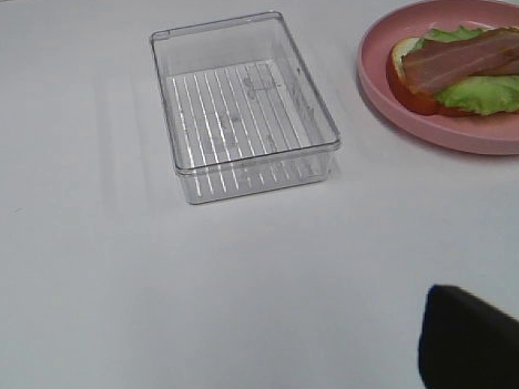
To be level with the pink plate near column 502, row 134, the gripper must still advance 35.3 cm.
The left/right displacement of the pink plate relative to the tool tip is 26.5 cm to the right.
